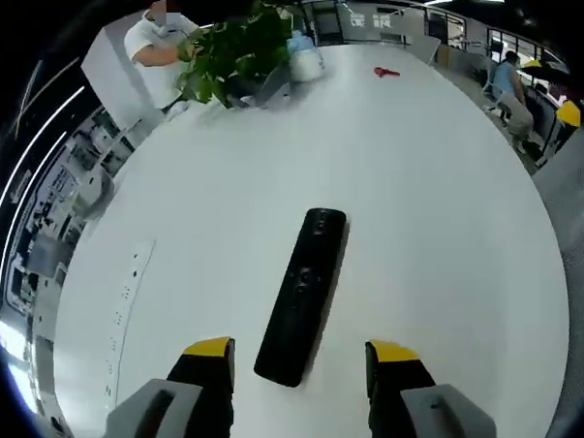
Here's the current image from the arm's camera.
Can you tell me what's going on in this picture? A gripper with yellow-marked fingers is poised over a white table holding a long black object like a remote, a white strip, a leafy green plant and a small red item, with people in the room beyond.
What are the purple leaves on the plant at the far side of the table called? The plant's leaves are green, not purple, and I can't tell what kind it is.
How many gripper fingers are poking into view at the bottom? There are two gripper fingers.
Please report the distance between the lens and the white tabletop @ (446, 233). Judging by eye, the white tabletop @ (446, 233) is 0.154 m from the camera.
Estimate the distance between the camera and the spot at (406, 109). The spot at (406, 109) has a depth from the camera of 0.292 m.
